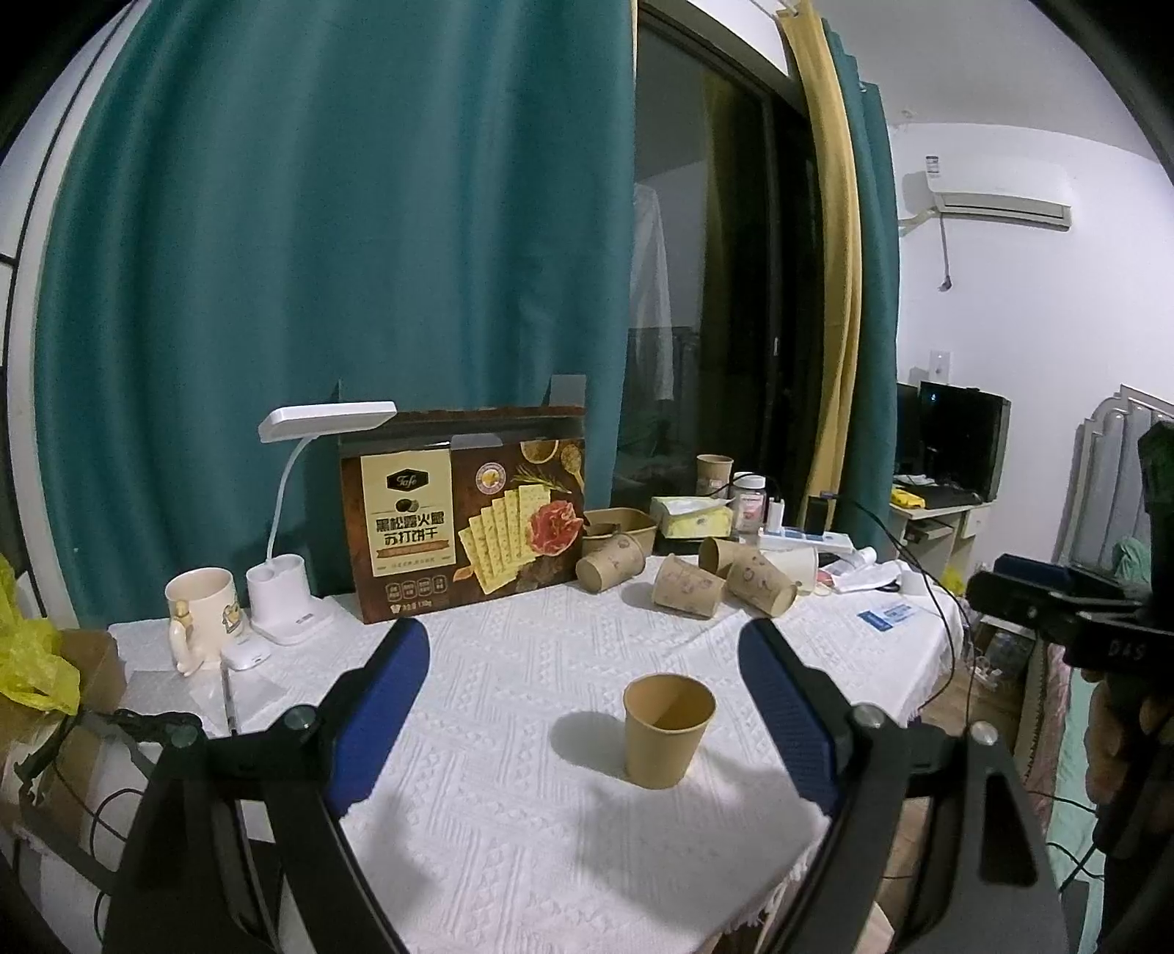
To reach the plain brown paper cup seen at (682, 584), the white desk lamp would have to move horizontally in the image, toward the right.
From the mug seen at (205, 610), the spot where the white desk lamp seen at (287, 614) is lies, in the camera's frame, 2.0 inches right, 0.8 inches down and 4.1 inches forward.
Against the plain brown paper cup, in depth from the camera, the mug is closer.
